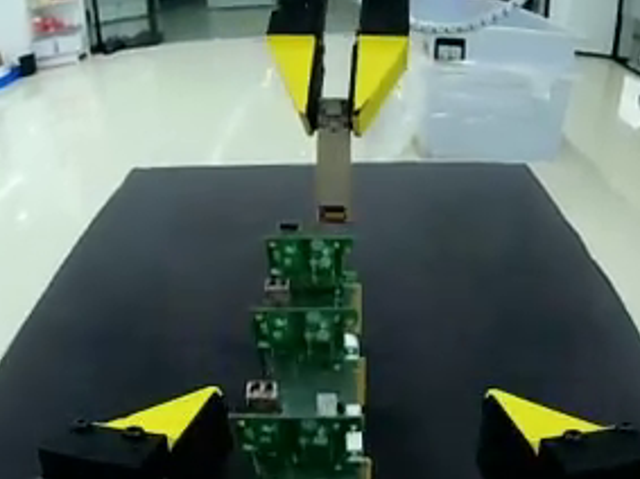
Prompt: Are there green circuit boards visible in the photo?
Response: Yes, several green circuit boards are visible.

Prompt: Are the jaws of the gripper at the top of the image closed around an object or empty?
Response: The jaws are closed around a slim metallic object.

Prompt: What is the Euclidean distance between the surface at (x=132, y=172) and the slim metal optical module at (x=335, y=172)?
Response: ~685 millimeters

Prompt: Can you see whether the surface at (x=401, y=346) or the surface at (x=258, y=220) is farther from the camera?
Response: the surface at (x=258, y=220)

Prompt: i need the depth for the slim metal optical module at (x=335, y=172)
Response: ~196 millimeters

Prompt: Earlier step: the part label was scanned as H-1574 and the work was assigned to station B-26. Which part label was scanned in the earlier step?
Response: The scanned part label was H-1574.

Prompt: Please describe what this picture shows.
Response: The picture shows black and yellow grippers around a black work surface, with a row of green circuit boards in the middle and a slim metallic piece held by the gripper at the top.

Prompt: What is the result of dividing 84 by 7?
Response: It is 12.

